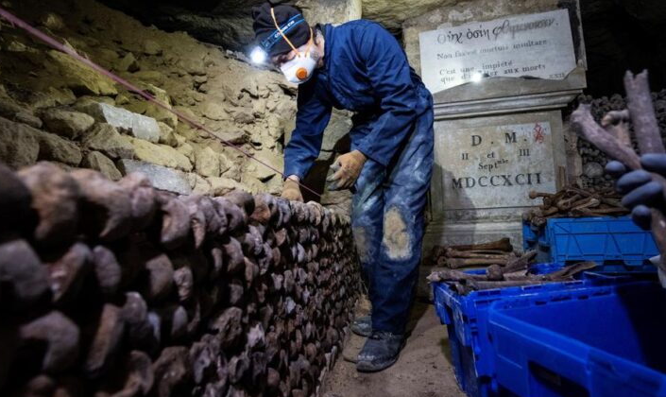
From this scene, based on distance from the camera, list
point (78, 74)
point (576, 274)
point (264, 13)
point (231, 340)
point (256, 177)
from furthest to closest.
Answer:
point (256, 177), point (78, 74), point (264, 13), point (576, 274), point (231, 340)

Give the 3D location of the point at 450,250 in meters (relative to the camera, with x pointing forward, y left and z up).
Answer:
(3.82, -1.25, -0.55)

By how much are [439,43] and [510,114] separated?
128 centimetres

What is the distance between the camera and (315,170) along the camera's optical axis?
3917mm

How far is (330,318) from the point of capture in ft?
7.39

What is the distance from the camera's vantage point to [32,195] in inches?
18.1

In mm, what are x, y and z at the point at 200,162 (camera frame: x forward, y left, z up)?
(3285, 1155, 324)

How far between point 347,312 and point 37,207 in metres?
2.58

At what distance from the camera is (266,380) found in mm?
1187

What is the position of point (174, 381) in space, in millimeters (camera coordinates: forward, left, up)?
(717, 297, -344)

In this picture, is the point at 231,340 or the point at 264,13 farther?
the point at 264,13

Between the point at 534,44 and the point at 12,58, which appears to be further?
the point at 534,44

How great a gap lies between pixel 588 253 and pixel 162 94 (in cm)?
407

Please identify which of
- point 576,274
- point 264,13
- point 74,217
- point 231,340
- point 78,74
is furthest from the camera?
point 78,74

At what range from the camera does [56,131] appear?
7.01ft

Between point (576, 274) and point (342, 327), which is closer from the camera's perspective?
point (576, 274)

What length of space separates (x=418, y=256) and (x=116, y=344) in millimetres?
2023

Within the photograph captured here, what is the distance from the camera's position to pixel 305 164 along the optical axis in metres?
2.81

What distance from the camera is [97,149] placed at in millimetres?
2258

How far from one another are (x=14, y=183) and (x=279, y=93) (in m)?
4.10

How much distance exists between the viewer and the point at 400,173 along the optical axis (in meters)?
2.46

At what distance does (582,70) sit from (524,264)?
10.3 feet

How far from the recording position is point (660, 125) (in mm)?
4200
